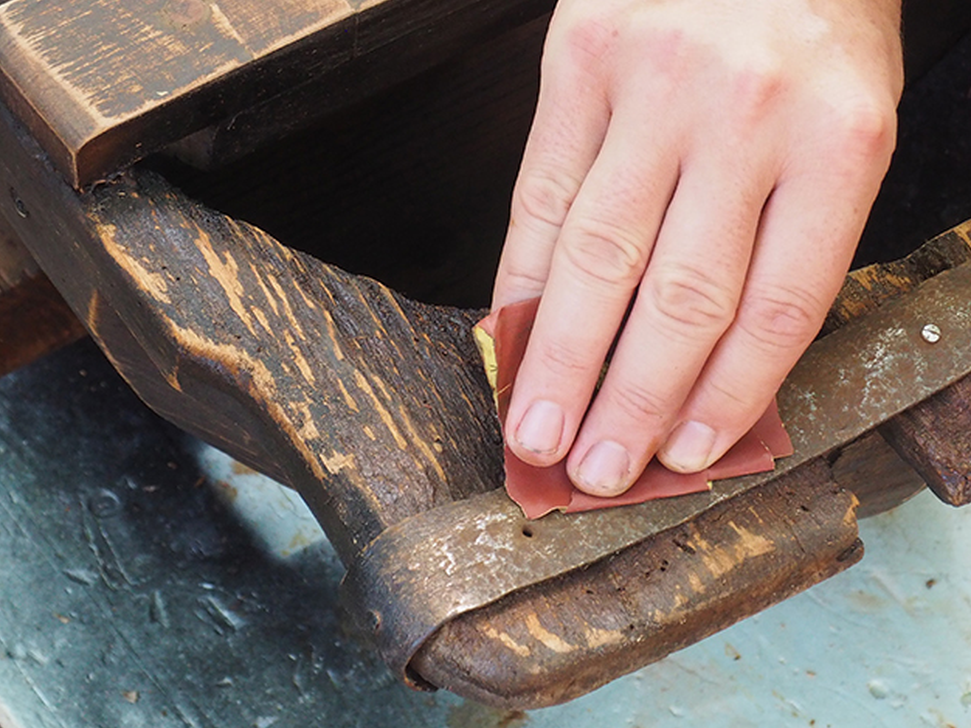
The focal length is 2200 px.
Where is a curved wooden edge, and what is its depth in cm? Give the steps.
Location: (647, 596)
Edge pixels: (427, 683), (855, 509)
Span in pixels = √((855 − 427)² + (683 − 509)²) = 462 px
Actual span ≈ 10.2 cm
Depth = focal length × actual span ÷ span in pixels = 2200 × 10.2 ÷ 462 = 48.6 cm
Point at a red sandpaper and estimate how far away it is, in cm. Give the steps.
Location: (653, 478)
Edge pixels: (498, 404), (771, 469)
Span in pixels = √((771 − 498)² + (469 − 404)²) = 281 px
Actual span ≈ 6.4 cm
Depth = focal length × actual span ÷ span in pixels = 2200 × 6.4 ÷ 281 = 50.1 cm
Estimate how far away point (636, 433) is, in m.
0.492
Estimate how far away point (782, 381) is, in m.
0.503
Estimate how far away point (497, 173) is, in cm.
71.0
